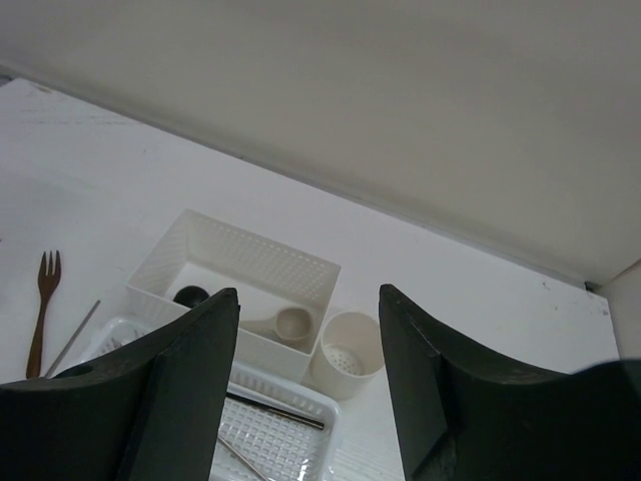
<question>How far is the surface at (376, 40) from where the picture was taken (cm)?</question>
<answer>49.7 cm</answer>
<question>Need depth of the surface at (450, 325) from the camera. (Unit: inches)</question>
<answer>21.8 in</answer>
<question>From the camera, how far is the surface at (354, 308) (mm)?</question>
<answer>540 mm</answer>
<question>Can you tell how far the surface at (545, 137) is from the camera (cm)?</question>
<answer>52.1 cm</answer>
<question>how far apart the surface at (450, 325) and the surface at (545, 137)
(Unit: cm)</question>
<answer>28.2 cm</answer>
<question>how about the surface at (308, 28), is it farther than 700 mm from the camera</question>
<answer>no</answer>
